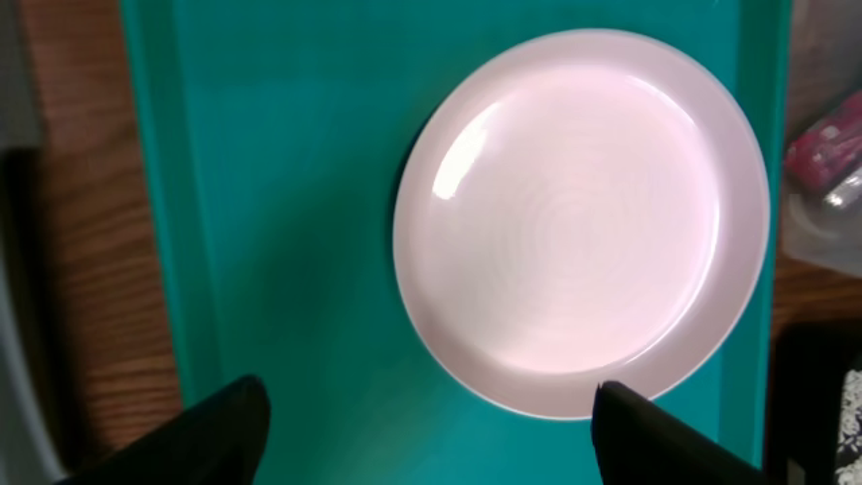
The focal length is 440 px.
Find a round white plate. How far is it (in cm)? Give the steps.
Position in the image: (582, 209)
Opposite edges: (397, 277), (762, 167)
Apparent size = sqrt((762 - 397)**2 + (277 - 167)**2) = 381 px
True size ~ 18.3 cm
Depth = focal length * true size / apparent size = 440 * 18.3 / 381 = 21.1 cm
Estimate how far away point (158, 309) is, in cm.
21.4
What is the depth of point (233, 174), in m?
0.205
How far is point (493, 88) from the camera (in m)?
0.192
